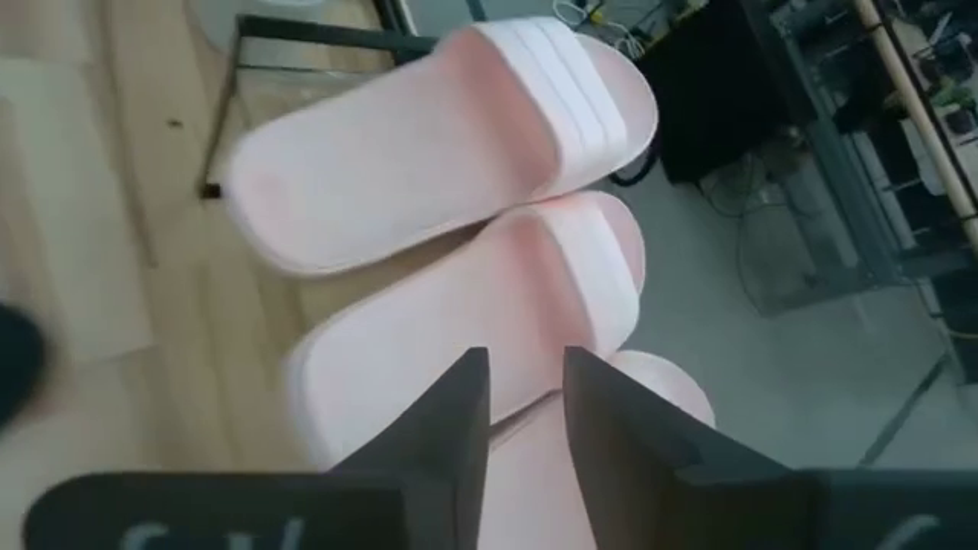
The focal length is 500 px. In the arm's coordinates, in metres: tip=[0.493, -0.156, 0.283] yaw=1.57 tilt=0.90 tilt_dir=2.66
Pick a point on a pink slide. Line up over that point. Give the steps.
Pink slide: at (505, 121)
Going straight down, the gripper lands at: (366, 419)
Offset right in the image ≈ 0.058 m
Offset up in the image ≈ 0.164 m
Image right, in the arm's axes = (cos(yaw), sin(yaw)) = (cos(1.57), sin(1.57)) = (0.001, 1.000)
Image up, in the arm's axes = (-sin(yaw), cos(yaw)) = (-1.000, 0.001)
Move = offset right * image right + offset up * image up = 0.058 * (0.001, 1.000) + 0.164 * (-1.000, 0.001) = (-0.164, 0.058) m
Goal = tip + move = (0.493, -0.156) + (-0.164, 0.058) = (0.329, -0.098) m
Length of the move = sqrt((-0.164)^2 + 0.058^2) = 0.174 m
Lined up already (within 0.02 m)? 0.174 >= 0.02, so no
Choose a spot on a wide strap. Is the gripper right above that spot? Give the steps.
Wide strap: at (572, 216)
Going straight down, the gripper lands at: (366, 419)
Offset right in the image ≈ 0.094 m
Offset up in the image ≈ 0.109 m
Image right, in the arm's axes = (cos(yaw), sin(yaw)) = (cos(1.57), sin(1.57)) = (0.001, 1.000)
Image up, in the arm's axes = (-sin(yaw), cos(yaw)) = (-1.000, 0.001)
Move = offset right * image right + offset up * image up = 0.094 * (0.001, 1.000) + 0.109 * (-1.000, 0.001) = (-0.109, 0.094) m
Goal = tip + move = (0.493, -0.156) + (-0.109, 0.094) = (0.384, -0.062) m
Length of the move = sqrt((-0.109)^2 + 0.094^2) = 0.144 m
Lined up (within 0.02 m)? 0.144 >= 0.02, so no
